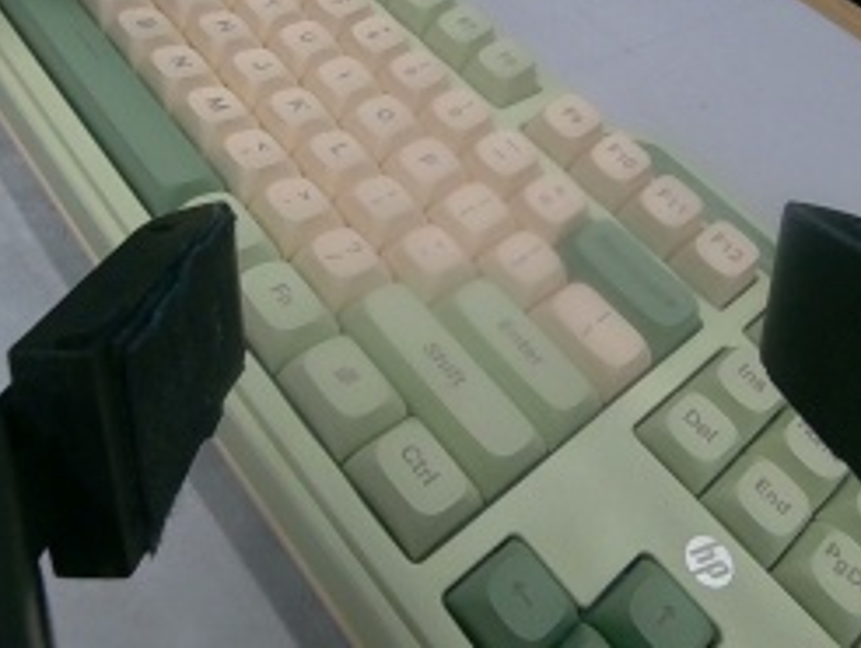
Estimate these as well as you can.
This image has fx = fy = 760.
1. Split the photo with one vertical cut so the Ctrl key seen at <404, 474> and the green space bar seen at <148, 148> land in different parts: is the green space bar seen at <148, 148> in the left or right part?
left
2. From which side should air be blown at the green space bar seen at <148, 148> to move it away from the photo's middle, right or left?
right
